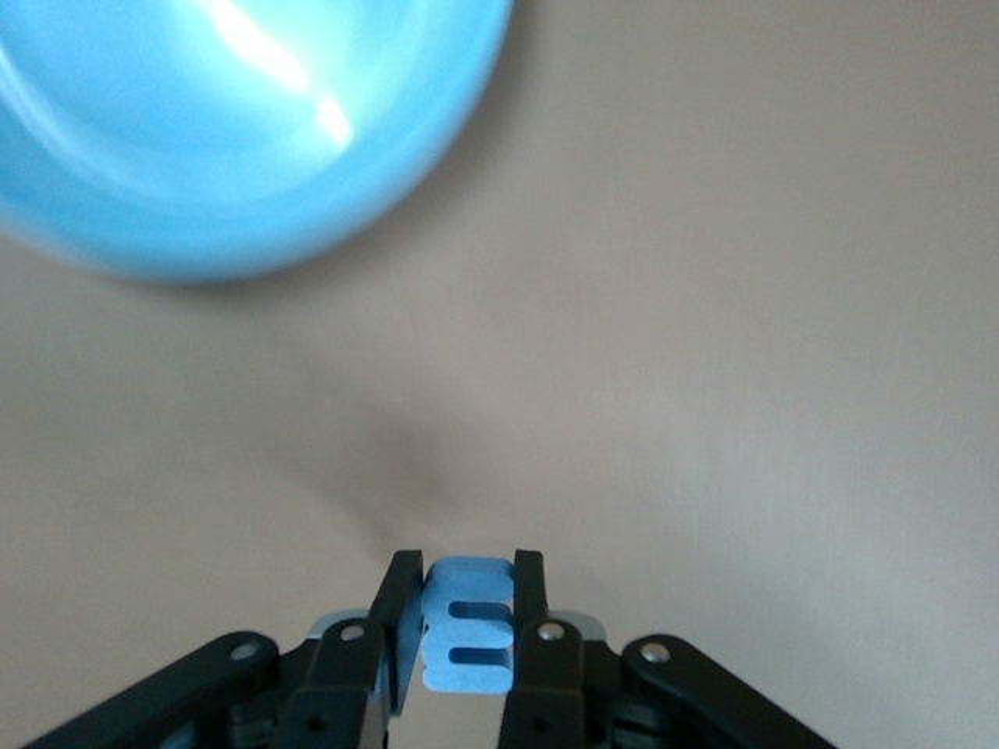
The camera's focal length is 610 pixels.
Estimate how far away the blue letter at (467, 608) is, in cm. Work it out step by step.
Actual size ≈ 3.5 cm
Edge pixels: (465, 693), (469, 558)
Size in pixels = √((469 − 465)² + (693 − 558)²) = 135 px
Depth = focal length × actual size / size in pixels = 610 × 3.5 / 135 = 15.8 cm
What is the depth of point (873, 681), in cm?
22.0
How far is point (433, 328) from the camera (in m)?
0.200
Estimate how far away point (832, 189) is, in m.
0.201
